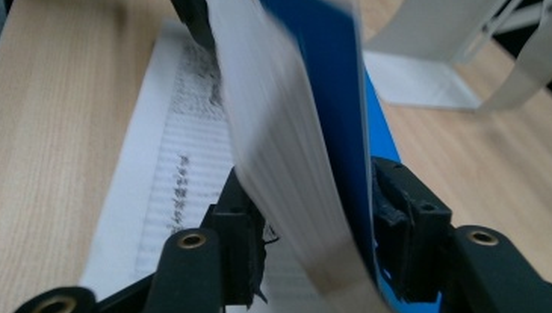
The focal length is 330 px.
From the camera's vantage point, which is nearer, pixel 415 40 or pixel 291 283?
pixel 291 283

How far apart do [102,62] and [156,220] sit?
136 millimetres

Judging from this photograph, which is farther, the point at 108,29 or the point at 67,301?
the point at 108,29

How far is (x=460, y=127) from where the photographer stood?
317mm

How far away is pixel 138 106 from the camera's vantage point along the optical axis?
0.225m

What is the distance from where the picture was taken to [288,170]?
76 millimetres

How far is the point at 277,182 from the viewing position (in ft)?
0.251

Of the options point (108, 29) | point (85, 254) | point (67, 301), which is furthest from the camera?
point (108, 29)

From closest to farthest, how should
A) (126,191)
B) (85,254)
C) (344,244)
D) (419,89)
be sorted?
1. (344,244)
2. (85,254)
3. (126,191)
4. (419,89)

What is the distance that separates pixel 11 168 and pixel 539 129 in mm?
477

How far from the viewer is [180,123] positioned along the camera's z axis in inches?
8.87

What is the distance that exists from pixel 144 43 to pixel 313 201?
0.247 m

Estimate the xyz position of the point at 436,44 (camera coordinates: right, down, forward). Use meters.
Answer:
(0.185, -0.129, 0.372)

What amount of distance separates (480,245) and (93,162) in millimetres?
191

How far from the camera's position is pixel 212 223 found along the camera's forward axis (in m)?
0.074

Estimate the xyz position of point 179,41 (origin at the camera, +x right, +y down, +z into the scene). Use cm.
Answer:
(-8.2, -9.8, 28.3)

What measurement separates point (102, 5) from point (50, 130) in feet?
0.488

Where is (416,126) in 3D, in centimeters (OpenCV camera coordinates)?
(13.0, -2.8, 29.8)

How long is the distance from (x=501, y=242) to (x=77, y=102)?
0.233m

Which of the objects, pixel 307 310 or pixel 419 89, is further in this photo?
pixel 419 89

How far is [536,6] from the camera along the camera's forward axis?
30.9 centimetres

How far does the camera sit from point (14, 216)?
160mm

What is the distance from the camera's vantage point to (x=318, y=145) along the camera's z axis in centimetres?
7.4
